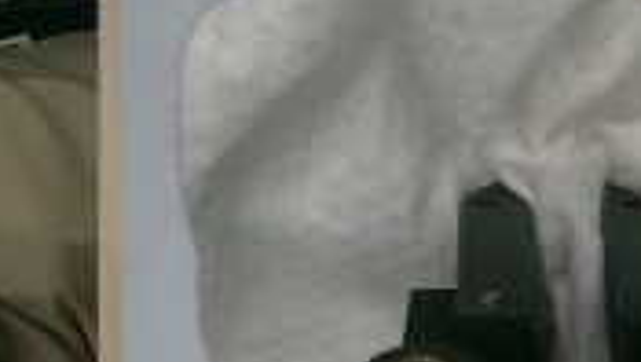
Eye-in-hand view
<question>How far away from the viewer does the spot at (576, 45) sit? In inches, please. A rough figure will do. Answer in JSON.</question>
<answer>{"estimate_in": 4}</answer>
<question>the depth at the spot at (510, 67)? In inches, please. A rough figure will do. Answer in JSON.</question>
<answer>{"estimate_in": 4}</answer>
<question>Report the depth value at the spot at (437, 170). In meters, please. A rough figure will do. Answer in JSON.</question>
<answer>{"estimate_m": 0.11}</answer>
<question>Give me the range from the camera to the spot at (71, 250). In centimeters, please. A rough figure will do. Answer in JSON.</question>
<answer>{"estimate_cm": 35}</answer>
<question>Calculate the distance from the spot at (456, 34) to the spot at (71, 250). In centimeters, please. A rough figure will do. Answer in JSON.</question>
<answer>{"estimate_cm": 27}</answer>
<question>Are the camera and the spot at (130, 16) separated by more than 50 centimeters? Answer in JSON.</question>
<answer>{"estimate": false}</answer>
